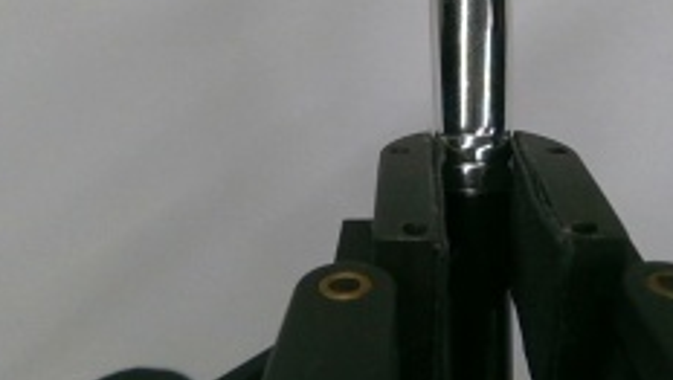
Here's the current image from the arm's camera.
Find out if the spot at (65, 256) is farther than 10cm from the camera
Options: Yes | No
Yes
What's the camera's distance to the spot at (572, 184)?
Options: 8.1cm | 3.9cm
8.1cm
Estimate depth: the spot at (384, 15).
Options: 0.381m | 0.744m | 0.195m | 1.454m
0.195m
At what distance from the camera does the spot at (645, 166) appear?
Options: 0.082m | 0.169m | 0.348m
0.169m
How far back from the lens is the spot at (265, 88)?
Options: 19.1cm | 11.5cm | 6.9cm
19.1cm
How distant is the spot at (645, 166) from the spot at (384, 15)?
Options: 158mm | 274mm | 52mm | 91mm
91mm
